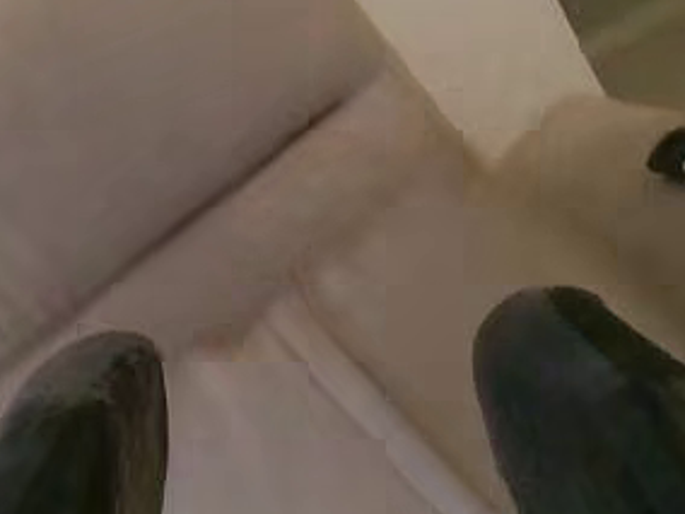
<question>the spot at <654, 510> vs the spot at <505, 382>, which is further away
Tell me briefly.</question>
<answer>The spot at <505, 382>, I'd say.</answer>
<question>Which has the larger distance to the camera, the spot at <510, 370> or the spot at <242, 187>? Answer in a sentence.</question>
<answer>I'd go with the spot at <242, 187>.</answer>
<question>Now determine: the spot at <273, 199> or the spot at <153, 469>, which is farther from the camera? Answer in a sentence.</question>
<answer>The more distant is the spot at <273, 199>.</answer>
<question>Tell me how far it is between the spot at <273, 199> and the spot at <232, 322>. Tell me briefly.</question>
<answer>About 9.1 centimeters apart.</answer>
